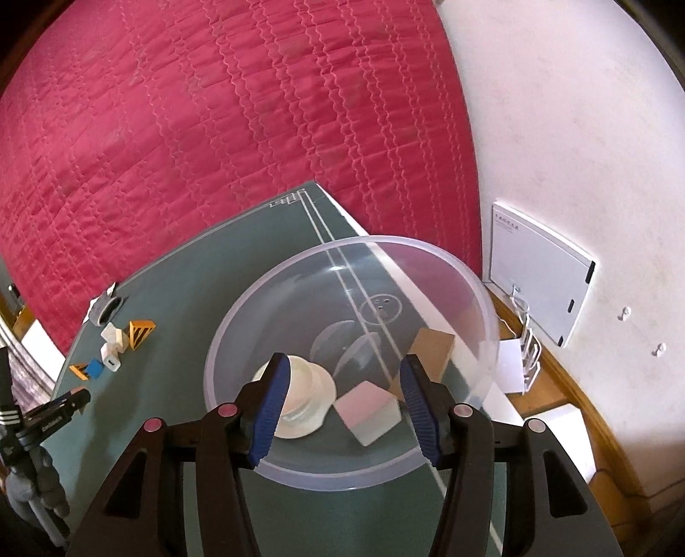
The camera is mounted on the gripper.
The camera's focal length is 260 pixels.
* **depth reading for the pink block (centimeters):** 13.1
* **depth to the brown block (centimeters):** 17.2
* **pixel (391, 76) z distance from camera (centimeters):** 49.5
